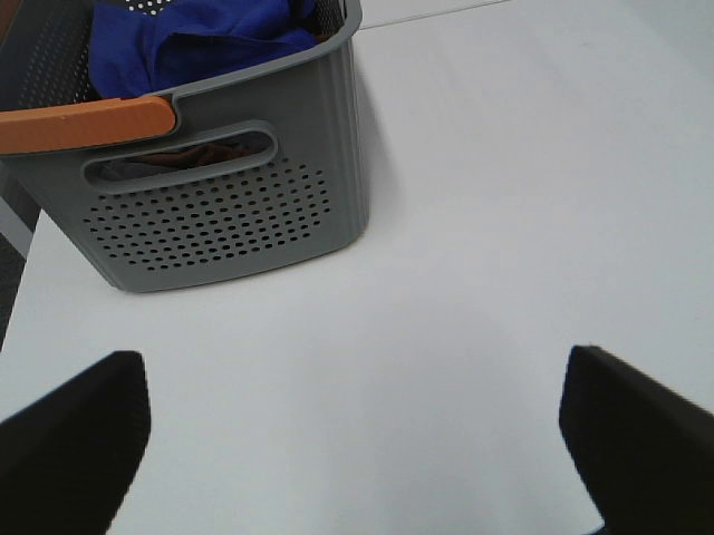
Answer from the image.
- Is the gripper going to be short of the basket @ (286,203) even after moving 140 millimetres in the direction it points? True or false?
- True
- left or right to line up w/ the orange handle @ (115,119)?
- Left
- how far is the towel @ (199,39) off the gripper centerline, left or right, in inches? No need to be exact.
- Left 5 inches
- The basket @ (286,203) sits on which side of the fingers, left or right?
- Left
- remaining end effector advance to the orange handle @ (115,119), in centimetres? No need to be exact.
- 21 centimetres
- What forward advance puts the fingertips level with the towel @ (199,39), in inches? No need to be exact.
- 17 inches
